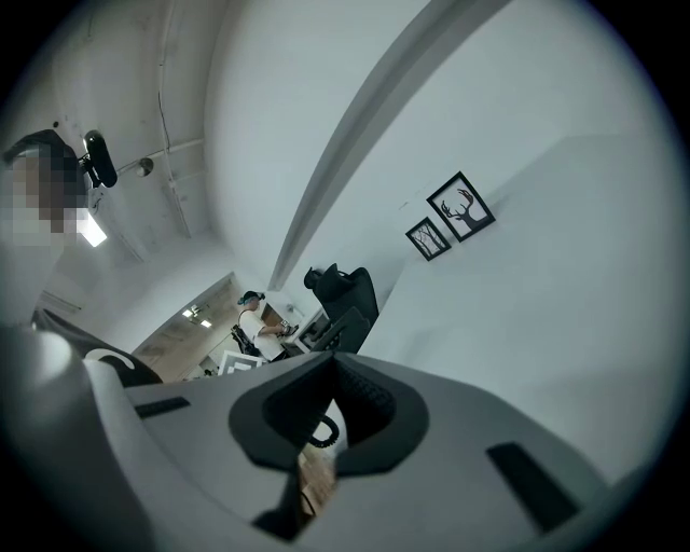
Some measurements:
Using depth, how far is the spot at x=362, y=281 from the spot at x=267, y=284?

Close to 190.7 centimetres.

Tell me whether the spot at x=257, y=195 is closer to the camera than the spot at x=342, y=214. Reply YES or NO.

NO

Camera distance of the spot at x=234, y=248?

Looks like 235.0 centimetres.

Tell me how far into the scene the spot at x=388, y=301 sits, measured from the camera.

Roughly 64.9 centimetres.

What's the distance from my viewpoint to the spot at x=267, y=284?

229.5 centimetres.

